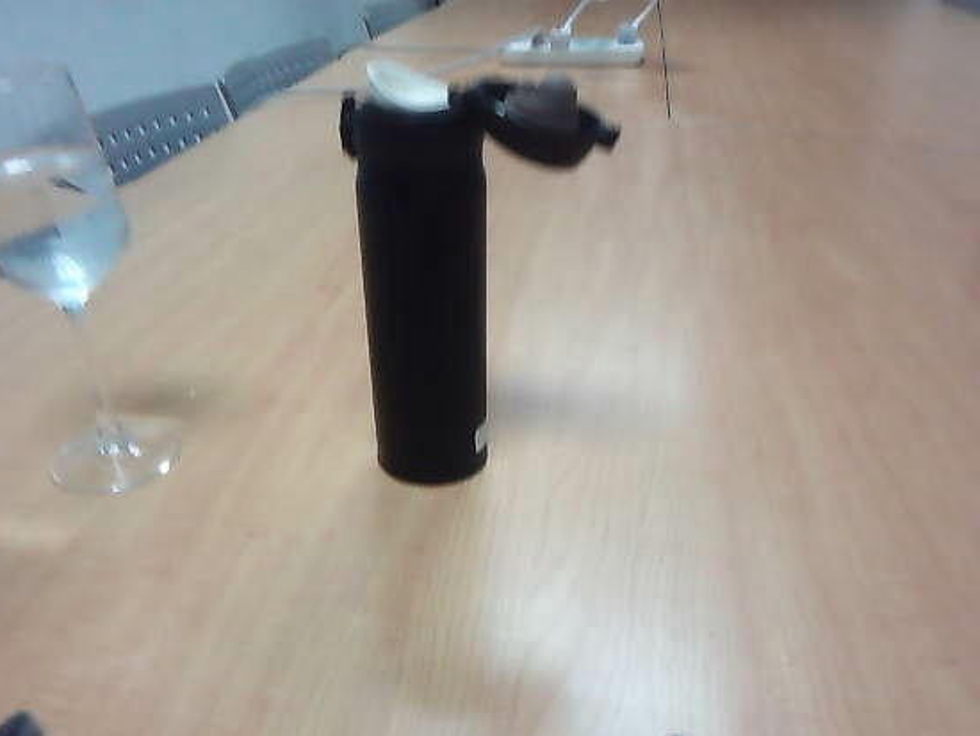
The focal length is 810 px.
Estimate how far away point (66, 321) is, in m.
0.689
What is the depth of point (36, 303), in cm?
72.8
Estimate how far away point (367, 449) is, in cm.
49.6
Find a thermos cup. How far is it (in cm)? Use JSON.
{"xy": [421, 303], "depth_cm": 40.2}
